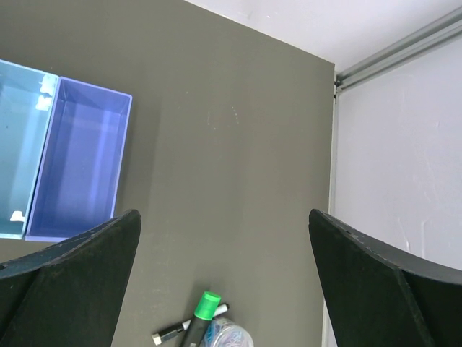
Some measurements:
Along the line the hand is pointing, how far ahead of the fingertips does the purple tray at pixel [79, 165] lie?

roughly 0.157 meters

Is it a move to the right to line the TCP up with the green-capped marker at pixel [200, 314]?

no

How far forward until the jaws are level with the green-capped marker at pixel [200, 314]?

roughly 0.018 meters

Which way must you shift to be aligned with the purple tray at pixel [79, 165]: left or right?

left

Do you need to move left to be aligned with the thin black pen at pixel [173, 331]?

yes

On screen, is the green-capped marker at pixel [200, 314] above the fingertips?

no

